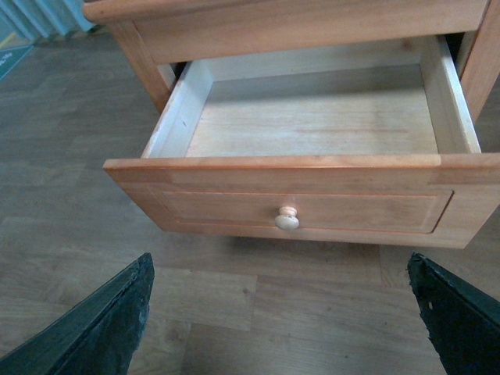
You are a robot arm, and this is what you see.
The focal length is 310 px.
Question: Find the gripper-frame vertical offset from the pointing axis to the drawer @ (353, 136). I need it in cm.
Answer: 7.5 down

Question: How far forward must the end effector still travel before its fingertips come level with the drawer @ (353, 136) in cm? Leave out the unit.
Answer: 32.4

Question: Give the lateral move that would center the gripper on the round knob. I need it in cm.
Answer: 2.9 to the right

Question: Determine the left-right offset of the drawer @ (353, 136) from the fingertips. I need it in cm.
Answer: 13.0 to the right

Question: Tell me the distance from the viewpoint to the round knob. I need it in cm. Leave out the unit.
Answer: 32.1

